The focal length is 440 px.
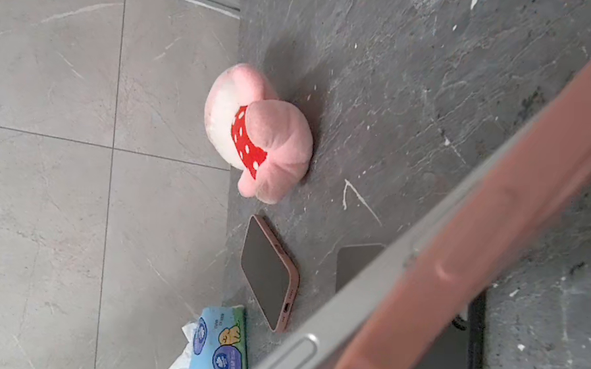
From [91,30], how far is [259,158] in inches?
18.08

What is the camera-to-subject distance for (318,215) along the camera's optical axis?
0.421 m

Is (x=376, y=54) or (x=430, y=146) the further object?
(x=376, y=54)

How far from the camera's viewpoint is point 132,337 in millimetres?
668

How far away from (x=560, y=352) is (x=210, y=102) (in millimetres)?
415

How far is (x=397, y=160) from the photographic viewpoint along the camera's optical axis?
12.99 inches

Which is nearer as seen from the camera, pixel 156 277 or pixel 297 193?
pixel 297 193

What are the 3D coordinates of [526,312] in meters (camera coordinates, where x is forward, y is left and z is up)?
(0.215, -0.114, -0.060)

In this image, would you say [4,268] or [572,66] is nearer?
[572,66]

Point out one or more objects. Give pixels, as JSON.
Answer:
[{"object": "phone case", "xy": [529, 177]}]

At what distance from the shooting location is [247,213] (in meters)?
0.608

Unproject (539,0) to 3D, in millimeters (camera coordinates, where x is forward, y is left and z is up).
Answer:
(247, -124, 84)

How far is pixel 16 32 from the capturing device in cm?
68.9

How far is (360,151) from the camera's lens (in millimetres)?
375

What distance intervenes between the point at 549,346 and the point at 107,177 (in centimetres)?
65.7

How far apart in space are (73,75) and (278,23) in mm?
343

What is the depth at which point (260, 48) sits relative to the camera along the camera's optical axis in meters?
0.643

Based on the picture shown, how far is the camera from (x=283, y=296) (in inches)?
17.49
